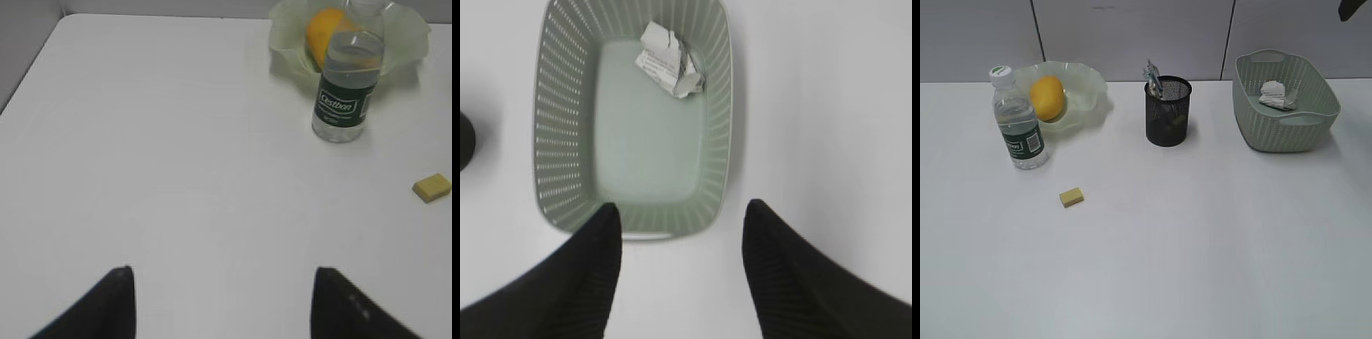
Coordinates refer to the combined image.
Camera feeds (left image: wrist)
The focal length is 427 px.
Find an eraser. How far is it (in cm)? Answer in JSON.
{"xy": [432, 187], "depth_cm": 43.4}
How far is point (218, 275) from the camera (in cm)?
38.3
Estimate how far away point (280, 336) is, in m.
0.346
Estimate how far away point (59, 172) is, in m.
0.469
